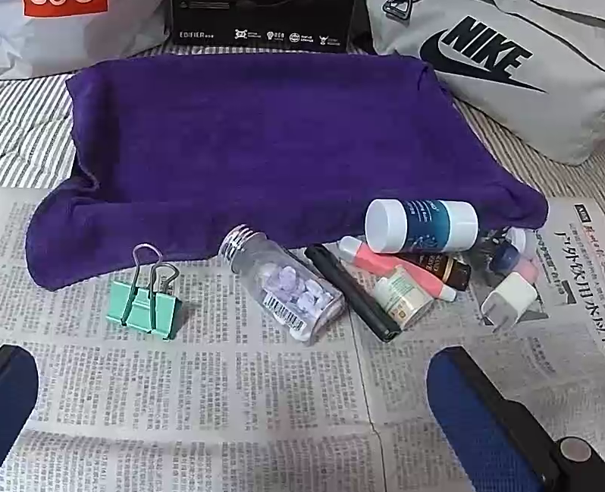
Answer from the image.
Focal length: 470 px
**Question:** How far is the white-and-blue bottle @ [423, 223] from where the picture was taken?
Options: 29.9 centimetres | 4.3 centimetres | 8.2 centimetres | 15.7 centimetres
**Answer:** 29.9 centimetres

**Question:** If you measured straight from the black pen-like stick @ [351, 294] to the purple towel @ [264, 138] with a ruler, what would you get?
Options: 9.6 centimetres | 17.2 centimetres
**Answer:** 17.2 centimetres

**Question:** Depth estimate for the white plug adapter @ [510, 298], please.
Options: 124.1 centimetres | 29.1 centimetres | 60.1 centimetres
**Answer:** 29.1 centimetres

**Question:** how far apart the green binder clip @ [145, 303] and the white plug adapter @ [510, 298]
Options: 6.7 centimetres | 12.5 centimetres | 23.4 centimetres
**Answer:** 23.4 centimetres

